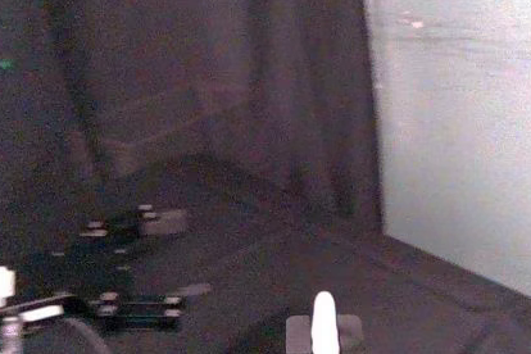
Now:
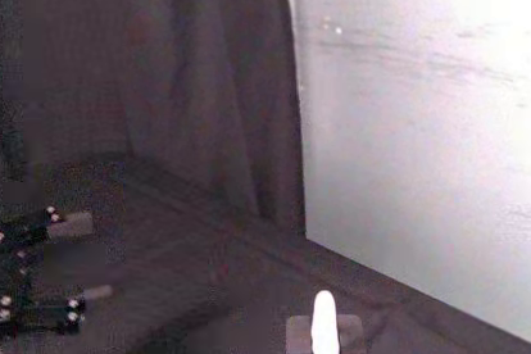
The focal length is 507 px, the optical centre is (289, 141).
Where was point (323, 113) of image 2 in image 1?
[402, 110]
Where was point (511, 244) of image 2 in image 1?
out of view
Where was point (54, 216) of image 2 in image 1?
[150, 213]
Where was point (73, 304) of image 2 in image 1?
[174, 301]
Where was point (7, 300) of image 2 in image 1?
[110, 296]
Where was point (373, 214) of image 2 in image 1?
[457, 214]
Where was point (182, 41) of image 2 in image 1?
[259, 43]
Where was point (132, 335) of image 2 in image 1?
[226, 333]
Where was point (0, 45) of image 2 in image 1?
[89, 54]
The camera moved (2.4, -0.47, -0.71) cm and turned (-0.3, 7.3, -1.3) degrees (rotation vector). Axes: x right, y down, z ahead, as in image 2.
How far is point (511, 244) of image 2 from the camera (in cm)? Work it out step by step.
Same point in image 1: out of view, so can't triangulate
Depth ≈ 74.8 cm
